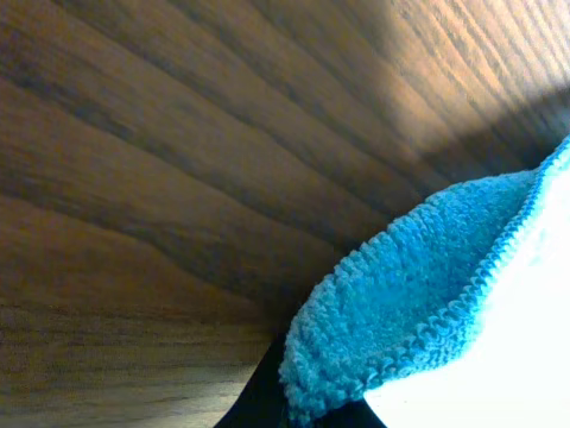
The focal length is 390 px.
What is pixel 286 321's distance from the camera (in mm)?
100

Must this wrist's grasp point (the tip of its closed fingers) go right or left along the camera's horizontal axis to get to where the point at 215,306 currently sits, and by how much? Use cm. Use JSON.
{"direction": "left", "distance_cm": 1.8}

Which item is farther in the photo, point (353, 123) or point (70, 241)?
point (353, 123)

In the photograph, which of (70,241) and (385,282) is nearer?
(70,241)

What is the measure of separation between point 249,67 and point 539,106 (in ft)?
0.437

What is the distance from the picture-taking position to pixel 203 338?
0.086m

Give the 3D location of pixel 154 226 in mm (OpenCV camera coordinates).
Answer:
(-24, 2, 73)

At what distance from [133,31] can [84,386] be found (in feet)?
0.211

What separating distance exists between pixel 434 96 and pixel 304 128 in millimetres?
48

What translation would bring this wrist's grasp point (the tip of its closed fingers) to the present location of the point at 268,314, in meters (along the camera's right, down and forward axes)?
(-0.006, -0.009, 0.001)

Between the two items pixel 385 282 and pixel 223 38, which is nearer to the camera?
pixel 223 38

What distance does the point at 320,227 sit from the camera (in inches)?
3.85

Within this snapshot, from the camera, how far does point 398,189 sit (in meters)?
0.112

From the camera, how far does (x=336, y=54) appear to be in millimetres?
86

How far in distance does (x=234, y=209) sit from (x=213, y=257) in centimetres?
1.1

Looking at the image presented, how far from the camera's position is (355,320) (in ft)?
0.285

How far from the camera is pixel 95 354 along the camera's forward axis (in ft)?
0.240

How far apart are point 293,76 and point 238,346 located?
0.207 feet

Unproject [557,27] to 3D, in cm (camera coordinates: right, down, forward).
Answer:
(10.4, -7.1, 14.2)

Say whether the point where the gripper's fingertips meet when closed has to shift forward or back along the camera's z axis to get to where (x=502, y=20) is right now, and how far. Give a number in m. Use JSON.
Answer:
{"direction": "forward", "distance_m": 0.025}

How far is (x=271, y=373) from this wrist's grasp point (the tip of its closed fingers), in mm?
25

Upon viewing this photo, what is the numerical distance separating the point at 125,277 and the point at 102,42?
0.132 ft

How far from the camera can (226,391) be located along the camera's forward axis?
9.4 centimetres

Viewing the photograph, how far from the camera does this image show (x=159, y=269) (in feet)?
0.249

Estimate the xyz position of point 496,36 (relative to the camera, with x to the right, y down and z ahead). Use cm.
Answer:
(6.8, -5.7, 12.1)
